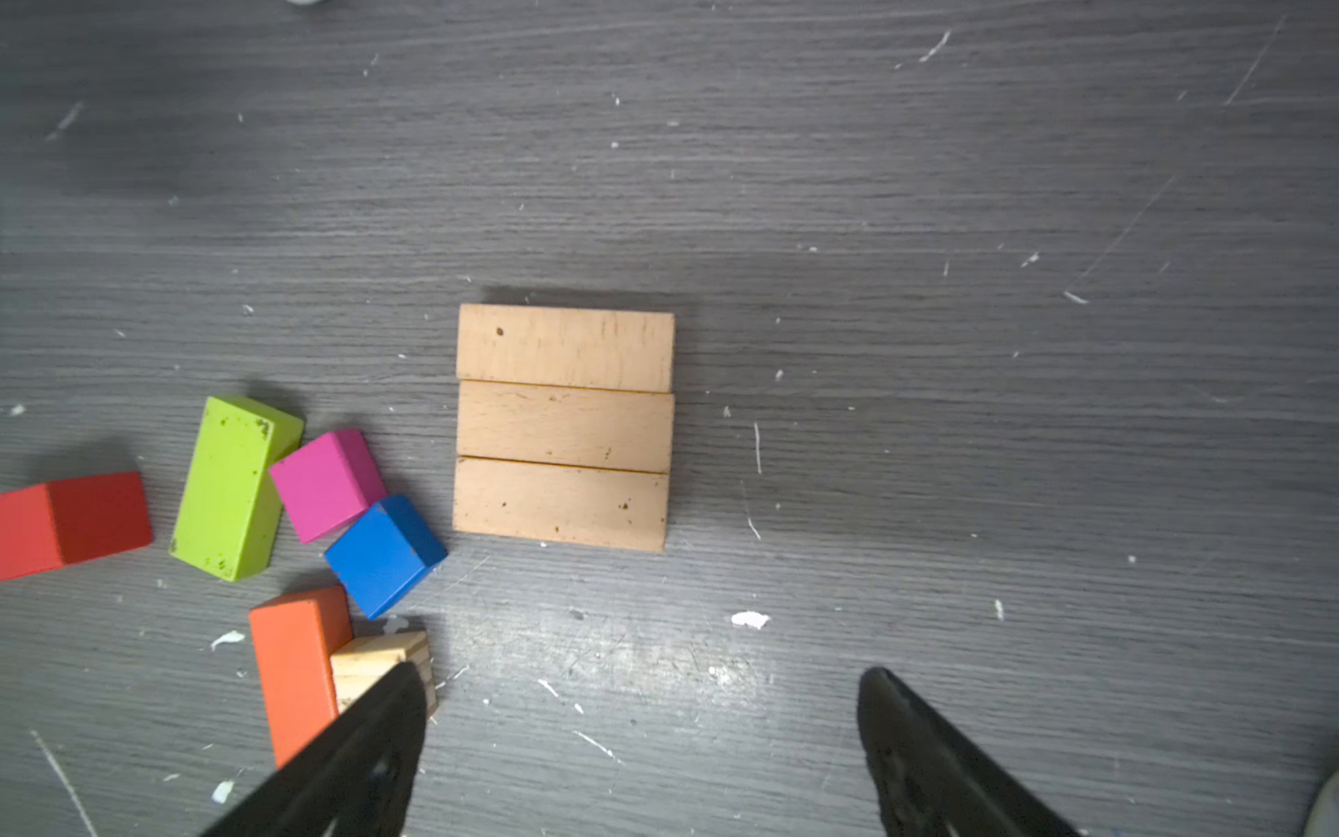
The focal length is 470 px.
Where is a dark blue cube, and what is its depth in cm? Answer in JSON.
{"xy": [388, 550], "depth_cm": 17.0}
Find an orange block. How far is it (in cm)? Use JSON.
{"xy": [300, 623], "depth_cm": 17.6}
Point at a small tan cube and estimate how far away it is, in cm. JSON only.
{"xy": [369, 655], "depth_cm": 17.4}
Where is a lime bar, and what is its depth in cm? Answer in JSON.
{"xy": [225, 530], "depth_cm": 18.0}
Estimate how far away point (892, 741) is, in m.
0.076
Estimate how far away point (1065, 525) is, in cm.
15.0
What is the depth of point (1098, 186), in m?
0.145
